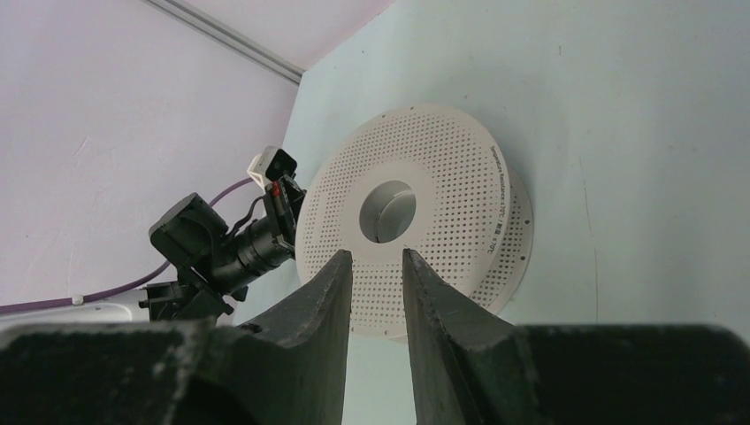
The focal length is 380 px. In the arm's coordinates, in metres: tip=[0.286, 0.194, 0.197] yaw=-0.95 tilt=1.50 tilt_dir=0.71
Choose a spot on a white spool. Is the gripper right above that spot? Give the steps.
White spool: pixel (417, 168)
Where the gripper would land: (594, 333)
Gap right in the picture: about -0.062 m
Gap up in the picture: about 0.130 m
Picture right, in the arm's axes = (cos(yaw), sin(yaw)) = (cos(-0.95), sin(-0.95)) = (0.582, -0.813)
Picture up, in the arm's axes = (-sin(yaw), cos(yaw)) = (0.813, 0.582)
Move = gap right * picture right + gap up * picture up = -0.062 * (0.582, -0.813) + 0.130 * (0.813, 0.582) = (0.070, 0.126) m
Target = tip + move = (0.286, 0.194) + (0.070, 0.126) = (0.356, 0.320) m
Distance to move = sqrt(0.070^2 + 0.126^2) = 0.144 m
Lined up (within 0.02 m)? 0.144 >= 0.02, so no
